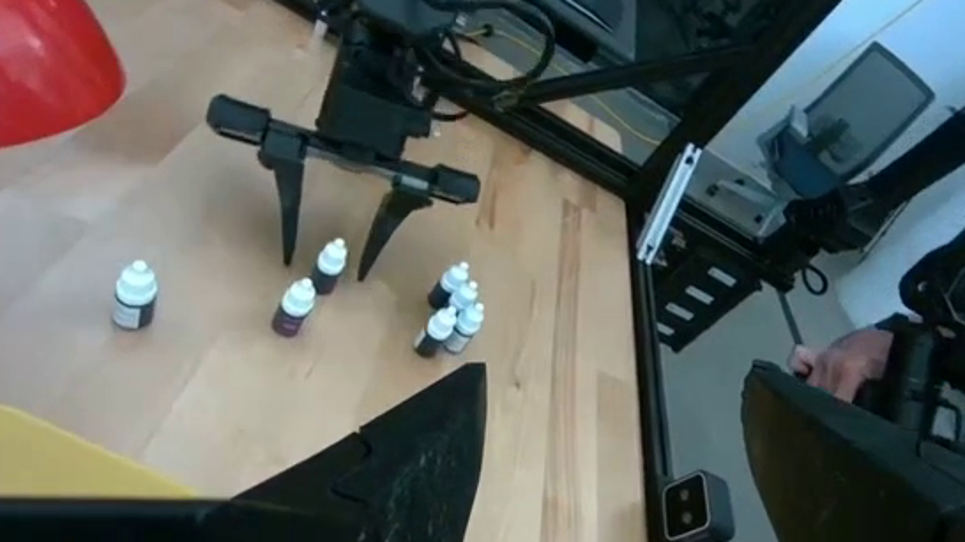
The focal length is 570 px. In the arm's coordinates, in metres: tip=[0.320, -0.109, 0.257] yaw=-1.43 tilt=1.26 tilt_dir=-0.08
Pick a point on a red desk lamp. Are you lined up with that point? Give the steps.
Red desk lamp: at (48, 66)
Spot straight below the gripper: below the image
Error right in the image ≈ -0.155 m
Error up in the image ≈ 0.120 m
Image right, in the arm's axes = (cos(yaw), sin(yaw)) = (cos(-1.43), sin(-1.43)) = (0.140, -0.990)
Image up, in the arm's axes = (-sin(yaw), cos(yaw)) = (0.990, 0.140)
Move = error right × image right + error up × image up = -0.155 × (0.140, -0.990) + 0.120 × (0.990, 0.140) = (0.097, 0.170) m
New position = tip + move = (0.320, -0.109) + (0.097, 0.170) = (0.417, 0.061) m
Length of the move = √(0.097² + 0.170²) = 0.196 m
Lined up (within 0.02 m)? 0.196 ≥ 0.02, so no
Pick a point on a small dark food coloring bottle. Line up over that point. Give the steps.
Small dark food coloring bottle: at (432, 336)
Spot straight below the gripper: below the image
Error right in the image ≈ 0.041 m
Error up in the image ≈ 0.212 m
Image right, in the arm's axes = (cos(yaw), sin(yaw)) = (cos(-1.43), sin(-1.43)) = (0.140, -0.990)
Image up, in the arm's axes = (-sin(yaw), cos(yaw)) = (0.990, 0.140)
Move = error right × image right + error up × image up = 0.041 × (0.140, -0.990) + 0.212 × (0.990, 0.140) = (0.216, -0.011) m
New position = tip + move = (0.320, -0.109) + (0.216, -0.011) = (0.536, -0.120) m
Length of the move = √(0.216² + (-0.011)²) = 0.216 m
Lined up to begin with (within 0.02 m)? 0.216 ≥ 0.02, so no
